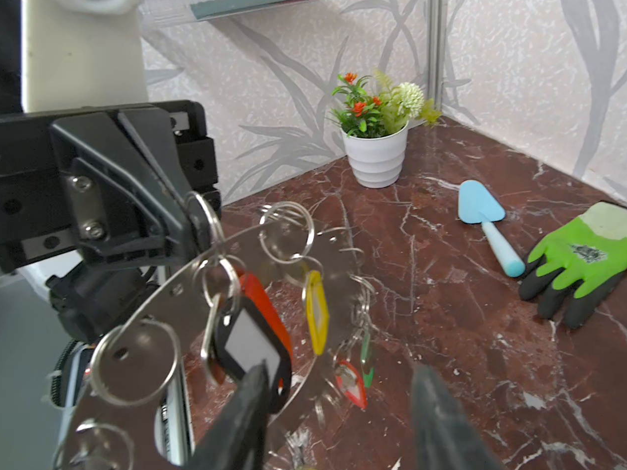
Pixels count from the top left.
With respect to the gripper, is the black-framed tag near (247, 344) located on the left or on the right?
I'm going with left.
Estimate how far the yellow tag near (316, 309) sits to the left or right of the gripper tips.
Close to 0.6cm to the left.
How far from the camera would you say the yellow tag near (316, 309) is?
I'd estimate 13.7cm.
